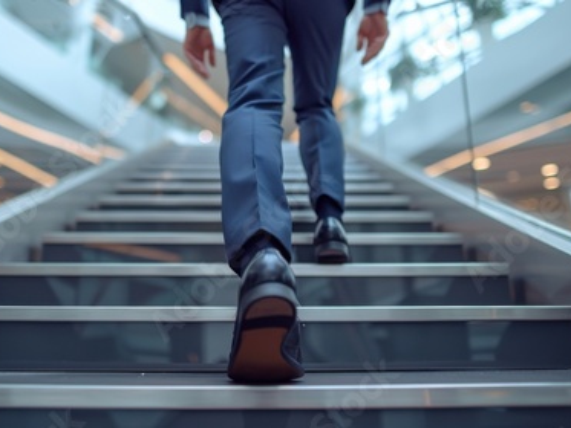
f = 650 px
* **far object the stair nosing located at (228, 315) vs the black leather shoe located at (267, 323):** stair nosing
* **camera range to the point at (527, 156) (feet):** 6.7
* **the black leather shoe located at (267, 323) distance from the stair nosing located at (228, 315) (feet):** 1.3
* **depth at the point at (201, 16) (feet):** 4.8
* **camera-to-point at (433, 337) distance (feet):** 4.8
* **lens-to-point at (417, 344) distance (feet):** 4.8
